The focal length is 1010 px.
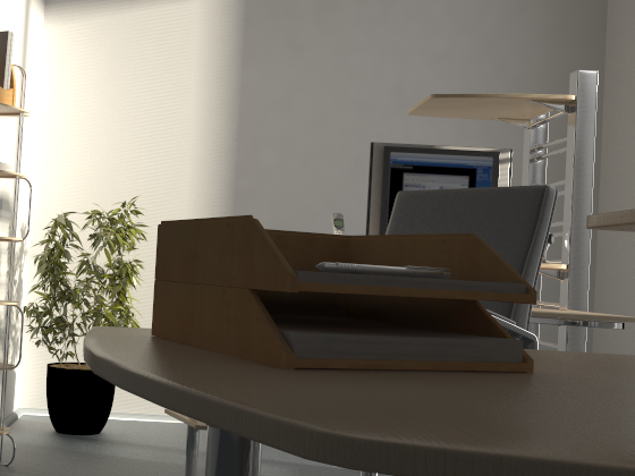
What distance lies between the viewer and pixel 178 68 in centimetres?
526

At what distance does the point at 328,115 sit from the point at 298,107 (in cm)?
16

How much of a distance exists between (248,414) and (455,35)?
16.8 ft

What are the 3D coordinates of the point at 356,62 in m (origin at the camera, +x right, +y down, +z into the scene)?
(0.20, -0.93, 5.38)

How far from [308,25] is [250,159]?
2.56 ft

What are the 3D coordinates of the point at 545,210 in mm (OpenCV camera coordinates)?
(532, -65, 2410)

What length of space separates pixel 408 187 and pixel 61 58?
91.9 inches

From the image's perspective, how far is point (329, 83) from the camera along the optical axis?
17.6 ft

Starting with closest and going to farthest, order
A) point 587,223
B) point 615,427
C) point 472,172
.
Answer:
point 615,427
point 587,223
point 472,172

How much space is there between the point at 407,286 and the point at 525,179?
3345 mm

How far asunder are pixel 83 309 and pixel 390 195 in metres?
1.82

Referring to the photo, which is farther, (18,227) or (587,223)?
(18,227)

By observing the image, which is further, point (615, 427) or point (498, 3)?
point (498, 3)

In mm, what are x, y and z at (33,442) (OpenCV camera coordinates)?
(-1243, 898, 4322)

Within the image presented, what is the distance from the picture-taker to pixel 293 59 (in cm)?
534

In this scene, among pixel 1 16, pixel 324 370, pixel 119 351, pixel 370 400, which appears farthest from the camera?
pixel 1 16

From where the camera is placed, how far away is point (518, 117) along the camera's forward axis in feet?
13.0

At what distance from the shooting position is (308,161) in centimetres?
533

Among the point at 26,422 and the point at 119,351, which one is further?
the point at 26,422

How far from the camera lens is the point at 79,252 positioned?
516 centimetres

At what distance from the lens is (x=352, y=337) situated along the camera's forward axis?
767 millimetres

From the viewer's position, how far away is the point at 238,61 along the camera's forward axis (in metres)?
5.30

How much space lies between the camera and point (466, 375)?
0.78 m
